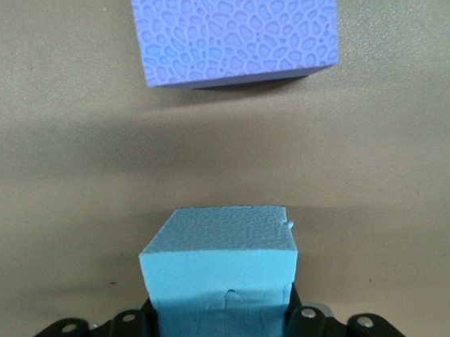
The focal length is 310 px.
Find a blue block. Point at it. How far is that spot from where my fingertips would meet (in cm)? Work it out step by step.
Where the fingertips would meet: at (228, 293), depth: about 16.4 cm
Blue block: at (207, 36), depth: about 8.8 cm
Forward = object depth - fingertip depth = 8.8 - 16.4 = -7.6 cm
Right of the fingertips: about -0.1 cm
Down from the fingertips: about -10.1 cm
Straight-line distance = sqrt(forward^2 + right^2 + down^2) = sqrt((-7.6)^2 + (-0.1)^2 + (-10.1)^2) = 12.6 cm
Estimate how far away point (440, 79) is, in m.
0.146
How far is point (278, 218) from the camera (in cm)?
14.0
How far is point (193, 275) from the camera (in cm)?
11.2
